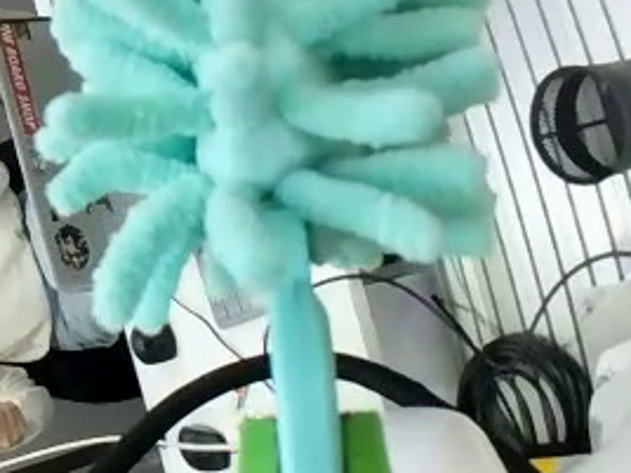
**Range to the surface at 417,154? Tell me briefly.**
I'd say 0.116 m.

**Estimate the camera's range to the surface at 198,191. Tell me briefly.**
I'd say 0.117 m.

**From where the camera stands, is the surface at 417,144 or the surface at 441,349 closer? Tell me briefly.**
The surface at 417,144 is the nearer one.

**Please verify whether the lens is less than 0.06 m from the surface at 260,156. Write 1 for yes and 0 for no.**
0

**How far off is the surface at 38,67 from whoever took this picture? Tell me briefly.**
I'd say 0.939 m.

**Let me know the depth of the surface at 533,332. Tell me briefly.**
About 0.637 m.

